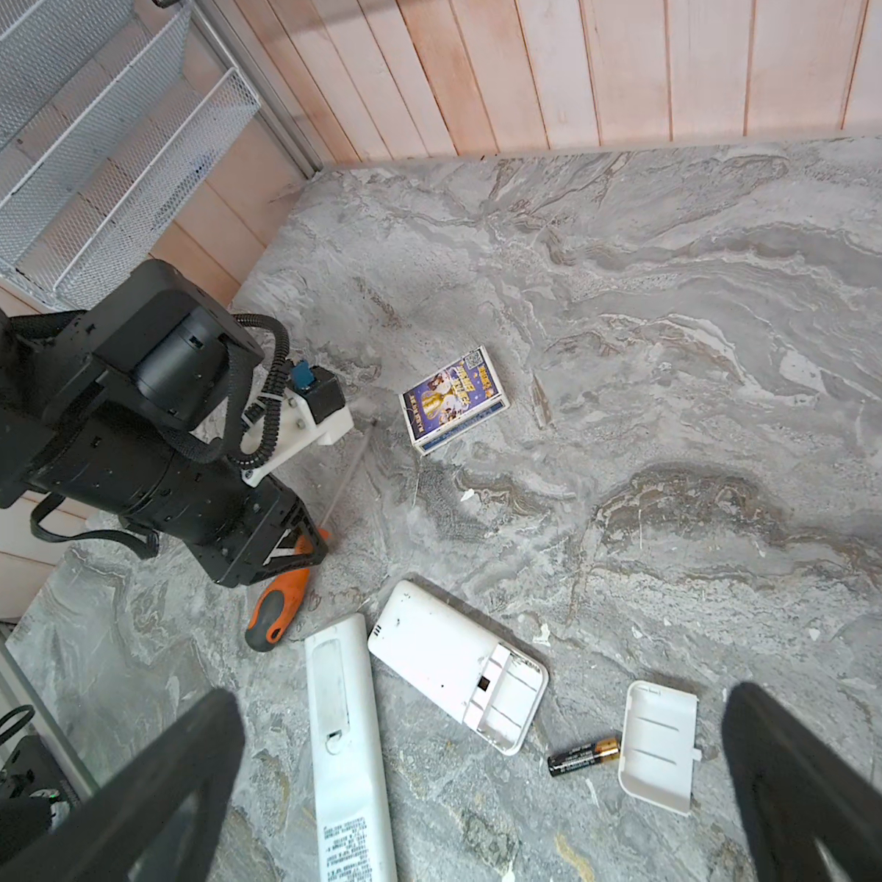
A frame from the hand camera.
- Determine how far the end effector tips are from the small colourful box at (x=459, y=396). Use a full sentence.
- Measured at the fingertips, my distance to the small colourful box at (x=459, y=396) is 13.4 in.
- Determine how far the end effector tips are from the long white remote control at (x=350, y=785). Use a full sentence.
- Measured at the fingertips, my distance to the long white remote control at (x=350, y=785) is 11.3 in.
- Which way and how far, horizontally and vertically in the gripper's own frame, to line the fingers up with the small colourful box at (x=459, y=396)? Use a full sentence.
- In the tool frame, pointing the fingers straight at the small colourful box at (x=459, y=396) calls for a shift of 0.4 in left and 3.0 in down.
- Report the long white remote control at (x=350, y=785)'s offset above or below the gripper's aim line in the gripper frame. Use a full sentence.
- For the arm to point straight at the long white remote control at (x=350, y=785), its up/down shift in the tool frame is 9.6 in down.
